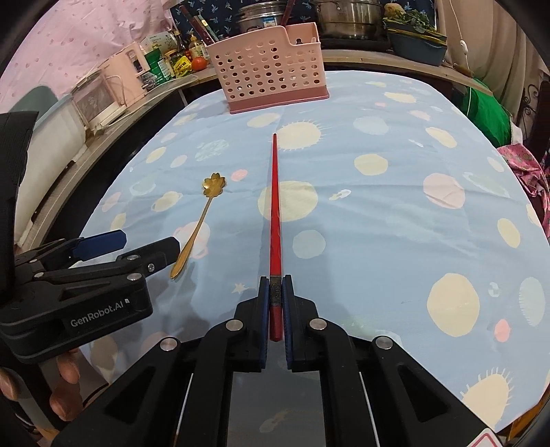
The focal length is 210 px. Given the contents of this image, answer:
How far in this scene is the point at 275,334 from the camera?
0.107m

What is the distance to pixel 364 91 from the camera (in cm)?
30.9

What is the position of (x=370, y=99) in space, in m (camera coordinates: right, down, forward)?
(0.157, -0.219, 0.281)

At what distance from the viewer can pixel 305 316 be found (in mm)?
86

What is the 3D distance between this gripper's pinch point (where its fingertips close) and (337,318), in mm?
41

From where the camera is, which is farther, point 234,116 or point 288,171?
point 234,116

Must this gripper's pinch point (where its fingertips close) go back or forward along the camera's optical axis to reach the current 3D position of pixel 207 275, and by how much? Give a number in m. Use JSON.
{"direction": "forward", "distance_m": 0.029}

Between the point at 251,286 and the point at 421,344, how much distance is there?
12.2cm

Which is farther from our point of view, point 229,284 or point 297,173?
point 297,173

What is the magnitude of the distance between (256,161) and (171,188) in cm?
11.4

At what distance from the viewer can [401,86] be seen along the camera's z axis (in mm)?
325

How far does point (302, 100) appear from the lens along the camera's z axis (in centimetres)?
31.2

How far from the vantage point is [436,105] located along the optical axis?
0.257 m

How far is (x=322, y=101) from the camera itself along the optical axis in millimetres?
298

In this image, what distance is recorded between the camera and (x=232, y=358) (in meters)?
0.065

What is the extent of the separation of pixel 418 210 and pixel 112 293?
0.675 feet

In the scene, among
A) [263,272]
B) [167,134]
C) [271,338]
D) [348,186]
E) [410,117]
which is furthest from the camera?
[167,134]

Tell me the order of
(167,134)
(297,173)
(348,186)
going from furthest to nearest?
1. (167,134)
2. (297,173)
3. (348,186)

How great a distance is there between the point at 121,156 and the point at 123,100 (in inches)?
9.53

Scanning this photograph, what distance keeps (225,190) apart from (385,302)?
0.179 meters

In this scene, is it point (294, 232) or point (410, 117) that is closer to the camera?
point (294, 232)

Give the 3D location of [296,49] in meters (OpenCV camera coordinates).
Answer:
(0.031, -0.283, 0.241)

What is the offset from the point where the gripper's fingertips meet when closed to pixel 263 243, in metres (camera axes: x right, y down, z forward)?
(-0.011, -0.027, 0.036)

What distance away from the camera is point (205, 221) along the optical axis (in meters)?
0.194

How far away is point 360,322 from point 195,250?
0.469 ft

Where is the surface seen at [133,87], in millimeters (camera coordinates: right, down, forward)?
(-530, -530, 518)

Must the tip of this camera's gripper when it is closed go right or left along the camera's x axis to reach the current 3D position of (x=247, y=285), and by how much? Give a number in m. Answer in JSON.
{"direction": "left", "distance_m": 0.022}
